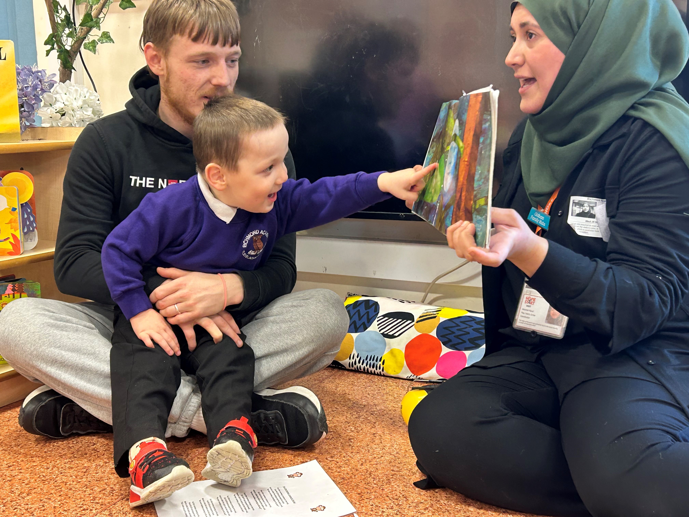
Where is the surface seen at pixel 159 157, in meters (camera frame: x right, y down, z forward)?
(-0.45, -0.25, 1.51)

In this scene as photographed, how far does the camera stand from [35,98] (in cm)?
181

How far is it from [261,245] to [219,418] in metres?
0.40

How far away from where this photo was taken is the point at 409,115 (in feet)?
6.47

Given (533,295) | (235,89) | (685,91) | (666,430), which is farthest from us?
(235,89)

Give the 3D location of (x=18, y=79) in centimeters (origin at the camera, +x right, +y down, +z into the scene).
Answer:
(-95, -52, 180)

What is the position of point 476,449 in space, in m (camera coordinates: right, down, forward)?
(0.23, 0.34, 1.09)

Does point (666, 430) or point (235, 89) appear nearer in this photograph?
point (666, 430)

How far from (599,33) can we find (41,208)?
165 centimetres

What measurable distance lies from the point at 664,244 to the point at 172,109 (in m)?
1.14

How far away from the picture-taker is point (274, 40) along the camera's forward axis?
2.10 metres

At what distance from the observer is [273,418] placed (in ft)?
4.40

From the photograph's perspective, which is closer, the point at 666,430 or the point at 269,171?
the point at 666,430

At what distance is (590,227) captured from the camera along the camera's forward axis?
115 centimetres

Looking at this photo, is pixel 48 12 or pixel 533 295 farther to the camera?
pixel 48 12

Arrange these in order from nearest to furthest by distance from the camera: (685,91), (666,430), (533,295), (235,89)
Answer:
(666,430) → (533,295) → (685,91) → (235,89)

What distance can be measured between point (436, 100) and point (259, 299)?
93 cm

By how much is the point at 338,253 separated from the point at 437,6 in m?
0.88

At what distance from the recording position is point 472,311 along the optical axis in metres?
2.03

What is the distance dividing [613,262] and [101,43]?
187cm

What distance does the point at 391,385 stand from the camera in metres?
1.82

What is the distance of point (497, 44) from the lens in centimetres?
184

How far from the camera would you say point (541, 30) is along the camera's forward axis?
1184mm
